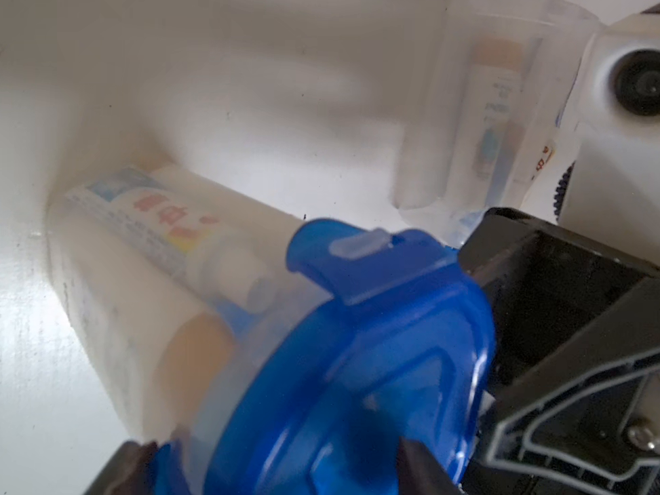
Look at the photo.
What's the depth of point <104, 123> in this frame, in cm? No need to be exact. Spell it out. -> Seventeen centimetres.
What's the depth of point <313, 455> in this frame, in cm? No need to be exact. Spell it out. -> Eight centimetres.
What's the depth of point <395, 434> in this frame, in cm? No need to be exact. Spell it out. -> Ten centimetres.
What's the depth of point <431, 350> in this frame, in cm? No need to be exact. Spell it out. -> Ten centimetres.
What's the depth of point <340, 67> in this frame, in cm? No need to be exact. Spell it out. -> Twenty-five centimetres.
